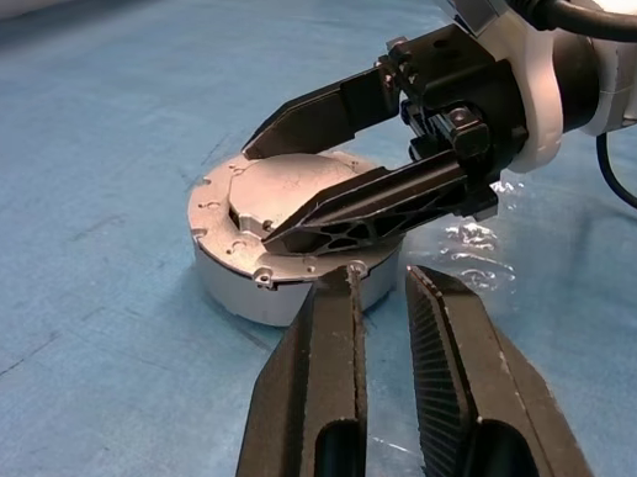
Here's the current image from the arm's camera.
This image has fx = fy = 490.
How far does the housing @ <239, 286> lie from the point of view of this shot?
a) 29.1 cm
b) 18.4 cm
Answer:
b
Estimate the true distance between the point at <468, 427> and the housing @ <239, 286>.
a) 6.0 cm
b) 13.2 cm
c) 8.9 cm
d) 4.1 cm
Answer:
b
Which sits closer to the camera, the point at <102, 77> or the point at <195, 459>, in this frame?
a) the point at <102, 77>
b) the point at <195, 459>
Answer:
b
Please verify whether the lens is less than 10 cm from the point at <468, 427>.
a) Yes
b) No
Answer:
a
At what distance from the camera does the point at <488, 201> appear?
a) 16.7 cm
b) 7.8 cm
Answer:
a
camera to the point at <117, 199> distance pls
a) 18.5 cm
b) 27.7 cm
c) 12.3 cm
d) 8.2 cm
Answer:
b
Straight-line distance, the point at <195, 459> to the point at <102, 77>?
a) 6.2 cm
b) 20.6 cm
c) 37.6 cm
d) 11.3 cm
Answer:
c
